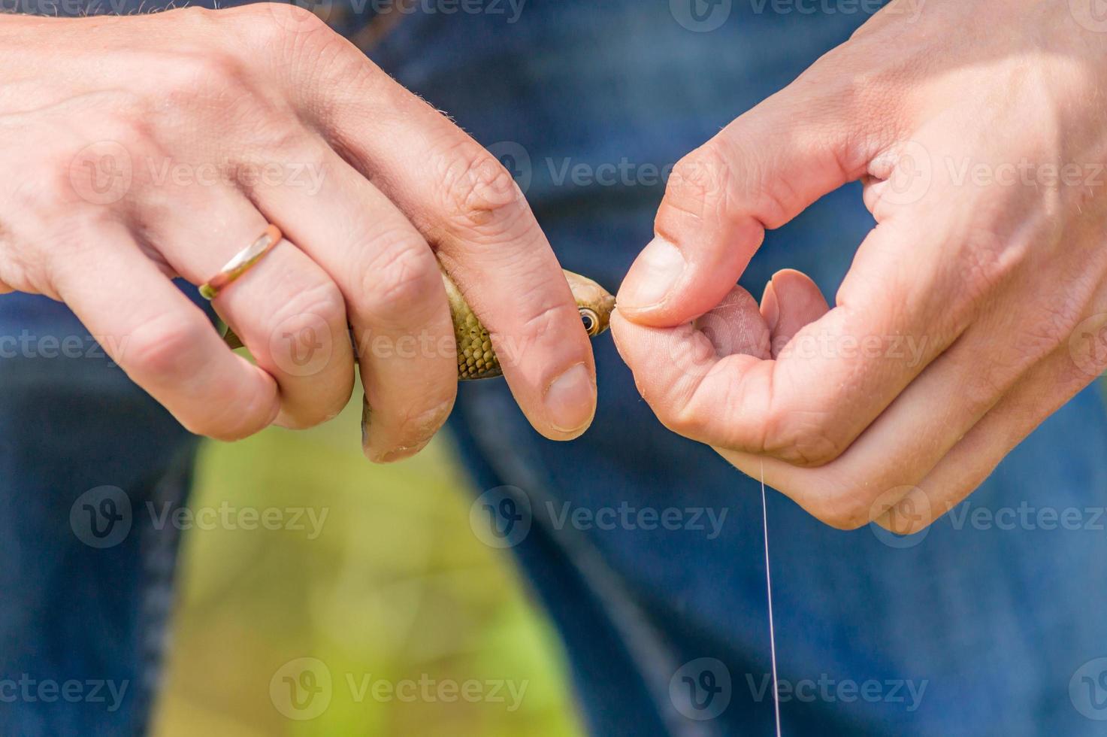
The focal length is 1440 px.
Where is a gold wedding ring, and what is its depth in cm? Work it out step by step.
Location: (241, 263)
Endpoints: (203, 296), (279, 229)
Apparent size = √((279 - 203)² + (296 - 229)²) = 101 px
Real size ≈ 1.9 cm
Depth = focal length × real size / apparent size = 1440 × 1.9 / 101 = 27.1 cm
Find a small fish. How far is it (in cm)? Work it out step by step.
Location: (482, 341)
Endpoints: (233, 347), (615, 304)
Apparent size = √((615 - 233)² + (347 - 304)²) = 384 px
Real size ≈ 8.3 cm
Depth = focal length × real size / apparent size = 1440 × 8.3 / 384 = 31.1 cm
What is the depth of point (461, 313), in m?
0.304
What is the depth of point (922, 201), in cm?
29.6
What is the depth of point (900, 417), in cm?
30.8
